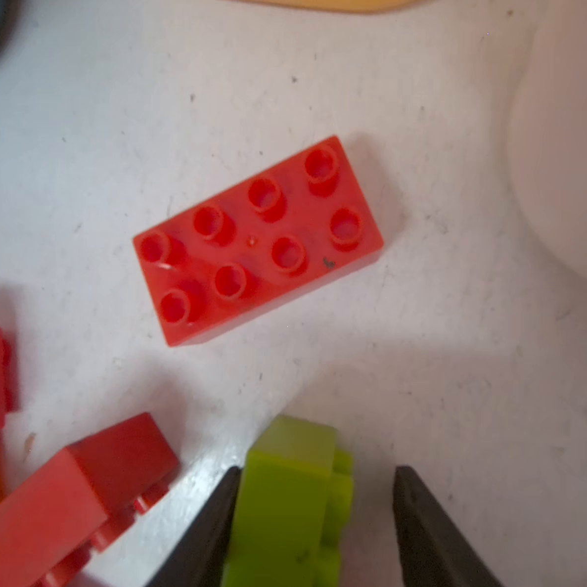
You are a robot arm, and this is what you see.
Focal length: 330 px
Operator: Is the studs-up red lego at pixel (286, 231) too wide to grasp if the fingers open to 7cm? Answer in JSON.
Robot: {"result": false}
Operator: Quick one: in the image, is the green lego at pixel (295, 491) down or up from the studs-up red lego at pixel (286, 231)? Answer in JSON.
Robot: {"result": "down"}
